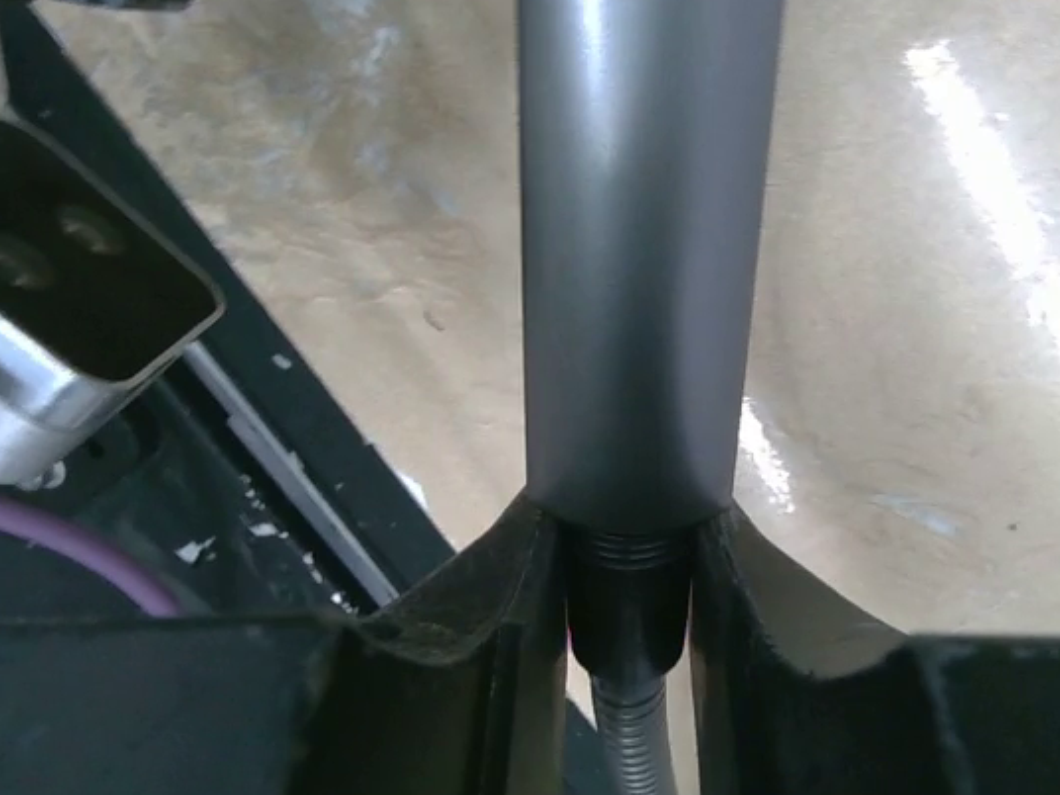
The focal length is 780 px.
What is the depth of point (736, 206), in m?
0.096
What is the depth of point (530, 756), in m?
0.084
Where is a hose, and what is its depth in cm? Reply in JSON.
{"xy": [629, 716], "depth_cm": 12.4}
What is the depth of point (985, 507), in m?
0.192
